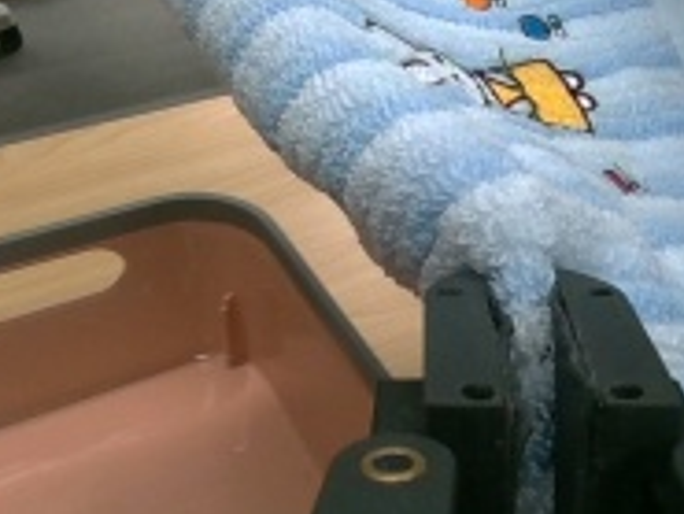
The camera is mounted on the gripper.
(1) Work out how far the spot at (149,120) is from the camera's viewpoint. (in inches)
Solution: approx. 21.5 inches
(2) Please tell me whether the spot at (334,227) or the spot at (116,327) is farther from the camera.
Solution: the spot at (334,227)
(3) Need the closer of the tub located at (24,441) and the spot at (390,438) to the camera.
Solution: the spot at (390,438)
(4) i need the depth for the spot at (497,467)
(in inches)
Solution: approx. 3.0 inches
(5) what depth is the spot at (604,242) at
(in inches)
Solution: approx. 4.8 inches
